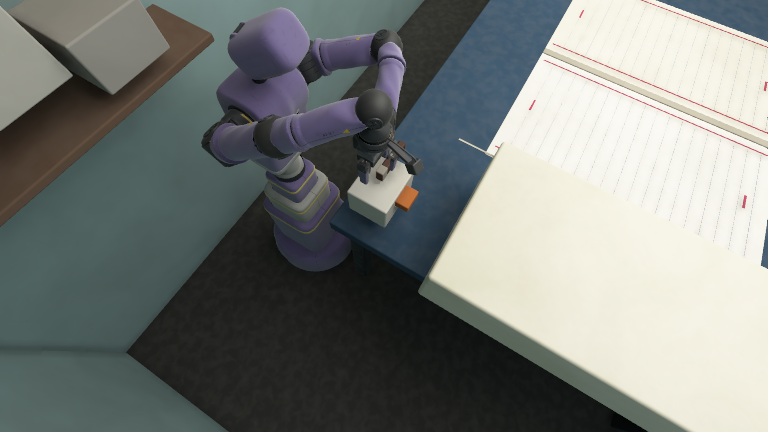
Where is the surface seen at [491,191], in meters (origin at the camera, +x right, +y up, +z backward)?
(0.294, 0.067, -0.916)

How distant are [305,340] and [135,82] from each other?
132.2cm

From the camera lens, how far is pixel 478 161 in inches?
50.50

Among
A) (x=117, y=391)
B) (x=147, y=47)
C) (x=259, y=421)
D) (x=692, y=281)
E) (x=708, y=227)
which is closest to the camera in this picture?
(x=147, y=47)

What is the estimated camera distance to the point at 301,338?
1712 millimetres

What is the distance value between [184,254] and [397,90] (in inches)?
57.43

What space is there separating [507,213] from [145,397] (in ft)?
5.21

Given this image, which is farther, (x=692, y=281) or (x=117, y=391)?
(x=117, y=391)

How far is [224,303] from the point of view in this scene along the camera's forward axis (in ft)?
5.80

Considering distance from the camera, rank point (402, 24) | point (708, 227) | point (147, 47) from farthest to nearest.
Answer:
point (402, 24) → point (708, 227) → point (147, 47)

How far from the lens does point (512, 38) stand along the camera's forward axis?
155.0 cm

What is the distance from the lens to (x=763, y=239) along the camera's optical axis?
3.901ft

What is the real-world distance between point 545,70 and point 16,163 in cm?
176.7

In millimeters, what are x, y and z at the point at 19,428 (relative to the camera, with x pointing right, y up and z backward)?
(-936, -545, -860)

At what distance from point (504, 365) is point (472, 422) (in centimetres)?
31.1

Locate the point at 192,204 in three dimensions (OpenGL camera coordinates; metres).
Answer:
(-0.888, 0.053, -1.555)

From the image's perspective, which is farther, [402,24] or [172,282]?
[402,24]

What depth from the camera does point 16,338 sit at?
1131 millimetres

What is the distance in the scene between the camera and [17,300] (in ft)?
3.52

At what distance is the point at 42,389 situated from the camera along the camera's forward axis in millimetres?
1048

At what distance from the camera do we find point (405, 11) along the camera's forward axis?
2543 mm

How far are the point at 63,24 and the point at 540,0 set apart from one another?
6.097ft

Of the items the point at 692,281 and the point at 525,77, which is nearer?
the point at 692,281
